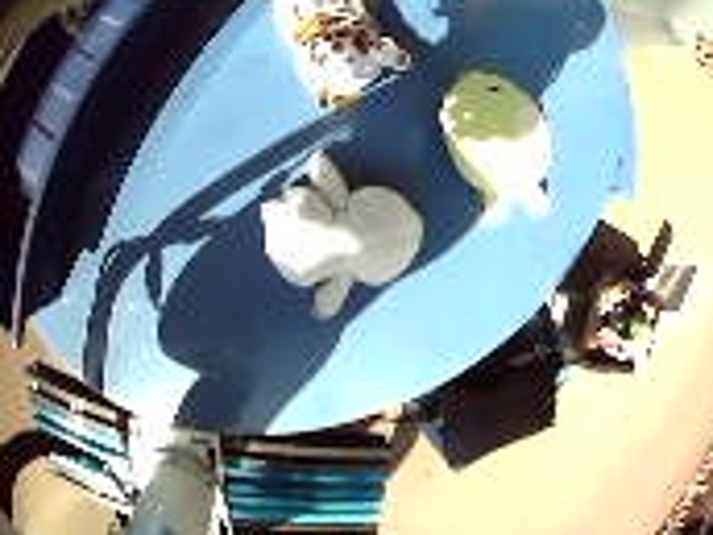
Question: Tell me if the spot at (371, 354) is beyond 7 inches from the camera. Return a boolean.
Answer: True

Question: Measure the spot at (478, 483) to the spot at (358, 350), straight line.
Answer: 57.1 inches

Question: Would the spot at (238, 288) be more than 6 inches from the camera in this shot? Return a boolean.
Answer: True

